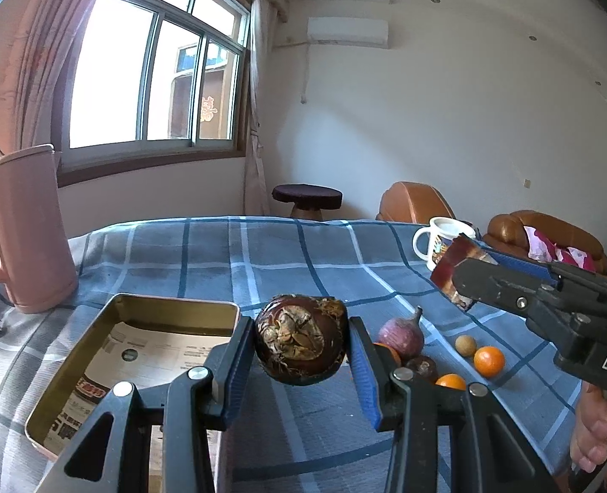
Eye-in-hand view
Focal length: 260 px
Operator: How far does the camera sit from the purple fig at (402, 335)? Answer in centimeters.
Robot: Estimated at 23.9 cm.
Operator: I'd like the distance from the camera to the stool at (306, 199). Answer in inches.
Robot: Somewhere near 85.2 in.
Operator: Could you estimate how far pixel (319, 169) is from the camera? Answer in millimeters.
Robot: Roughly 2604 mm from the viewpoint.
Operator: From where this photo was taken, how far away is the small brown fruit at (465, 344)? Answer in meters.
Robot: The depth is 0.255 m.
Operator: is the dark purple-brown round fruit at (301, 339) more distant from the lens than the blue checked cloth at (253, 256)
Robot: No
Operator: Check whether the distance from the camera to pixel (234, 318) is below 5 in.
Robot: No
